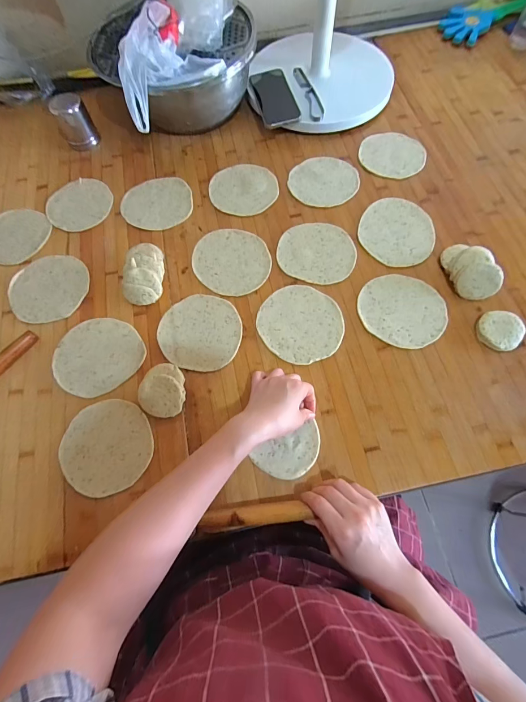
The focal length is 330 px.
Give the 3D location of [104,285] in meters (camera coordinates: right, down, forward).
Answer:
(-0.277, -0.115, 0.577)

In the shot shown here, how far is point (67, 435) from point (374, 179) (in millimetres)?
691

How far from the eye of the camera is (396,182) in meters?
0.626

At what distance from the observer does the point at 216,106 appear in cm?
67.4

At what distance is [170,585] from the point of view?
0.449m

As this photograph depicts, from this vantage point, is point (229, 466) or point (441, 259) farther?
point (441, 259)

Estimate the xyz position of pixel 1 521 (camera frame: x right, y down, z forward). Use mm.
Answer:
(-354, 231, 444)

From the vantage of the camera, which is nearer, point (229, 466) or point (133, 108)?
point (229, 466)

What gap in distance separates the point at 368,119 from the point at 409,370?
55.9 centimetres

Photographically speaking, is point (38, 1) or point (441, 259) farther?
point (38, 1)

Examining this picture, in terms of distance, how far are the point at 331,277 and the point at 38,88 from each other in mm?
827

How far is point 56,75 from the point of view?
0.775m

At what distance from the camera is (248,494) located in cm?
44.2

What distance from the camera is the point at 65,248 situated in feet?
2.002

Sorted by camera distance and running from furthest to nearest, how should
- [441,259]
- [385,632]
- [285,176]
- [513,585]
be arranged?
[513,585]
[285,176]
[441,259]
[385,632]

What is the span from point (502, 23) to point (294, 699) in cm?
128.8

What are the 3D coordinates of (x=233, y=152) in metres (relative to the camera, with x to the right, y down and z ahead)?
(-0.062, -0.414, 0.687)

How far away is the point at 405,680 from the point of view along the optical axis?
8.35 inches

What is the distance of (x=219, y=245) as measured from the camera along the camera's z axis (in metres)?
0.593

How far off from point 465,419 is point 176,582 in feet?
1.515

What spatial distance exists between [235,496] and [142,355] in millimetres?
258

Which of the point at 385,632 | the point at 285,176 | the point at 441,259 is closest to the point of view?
the point at 385,632

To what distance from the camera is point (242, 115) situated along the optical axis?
2.365 feet
